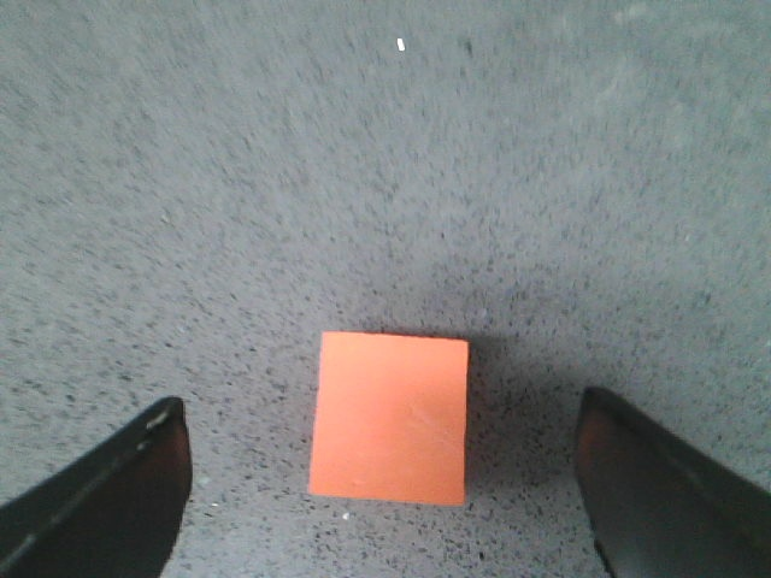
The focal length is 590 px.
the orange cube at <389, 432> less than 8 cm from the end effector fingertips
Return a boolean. False
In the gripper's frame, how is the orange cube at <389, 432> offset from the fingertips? 0.1 cm left, 6.6 cm down, 9.5 cm forward
